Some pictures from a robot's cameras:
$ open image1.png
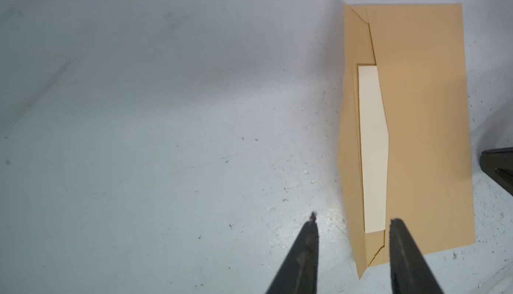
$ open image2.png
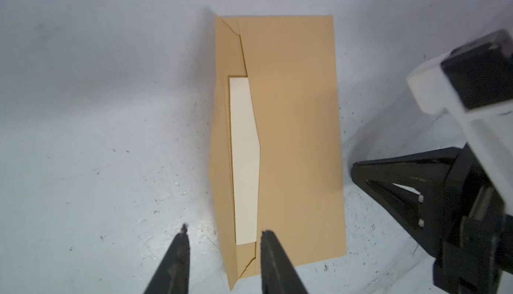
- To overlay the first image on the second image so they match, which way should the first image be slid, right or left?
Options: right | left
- left
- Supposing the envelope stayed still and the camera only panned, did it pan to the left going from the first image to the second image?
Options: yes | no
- no
